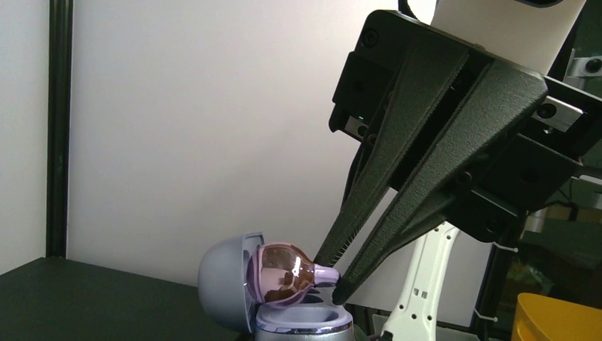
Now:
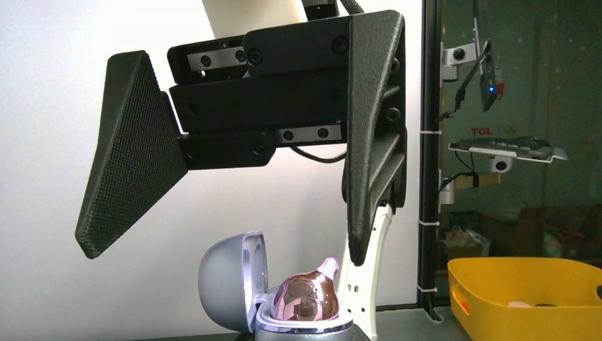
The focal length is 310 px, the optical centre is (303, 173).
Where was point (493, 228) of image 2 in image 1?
[561, 270]
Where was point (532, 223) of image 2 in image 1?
out of view
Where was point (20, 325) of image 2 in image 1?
[100, 245]
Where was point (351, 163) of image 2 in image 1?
moved
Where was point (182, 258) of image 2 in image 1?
[243, 222]
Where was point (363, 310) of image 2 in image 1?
[430, 318]
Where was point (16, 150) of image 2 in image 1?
[123, 91]
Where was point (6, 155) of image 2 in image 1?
[114, 94]
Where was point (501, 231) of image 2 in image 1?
[570, 276]
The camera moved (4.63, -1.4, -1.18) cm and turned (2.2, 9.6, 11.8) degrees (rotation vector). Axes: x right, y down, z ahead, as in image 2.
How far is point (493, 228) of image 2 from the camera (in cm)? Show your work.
Same point in image 1: (561, 270)
Lens distortion: small
Corrected for the turn = (561, 270) rotated by (-2.2, -9.6, -11.8) degrees = (498, 227)
Disparity in x = 498 - 493 = 5 px, too small to triangulate
Depth ≈ 272.1 cm
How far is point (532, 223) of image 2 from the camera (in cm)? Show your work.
Same point in image 1: out of view, so can't triangulate
Depth ≈ 271.2 cm
